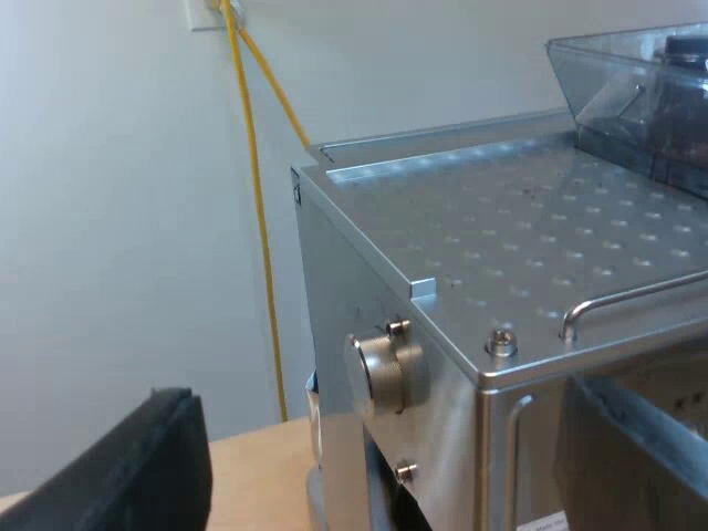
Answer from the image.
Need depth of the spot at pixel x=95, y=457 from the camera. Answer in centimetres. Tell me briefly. About 9.1 cm from the camera.
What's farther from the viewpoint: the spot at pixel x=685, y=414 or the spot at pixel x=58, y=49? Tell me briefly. I think the spot at pixel x=58, y=49.
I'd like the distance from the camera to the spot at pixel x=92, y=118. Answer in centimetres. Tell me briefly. 95.9 cm or so.
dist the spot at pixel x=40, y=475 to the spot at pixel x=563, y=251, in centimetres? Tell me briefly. 108.0 cm or so.
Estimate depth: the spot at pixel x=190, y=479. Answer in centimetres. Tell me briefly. 10.9 cm, roughly.
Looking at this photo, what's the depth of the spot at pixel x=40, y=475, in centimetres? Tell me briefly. 110.3 cm, roughly.
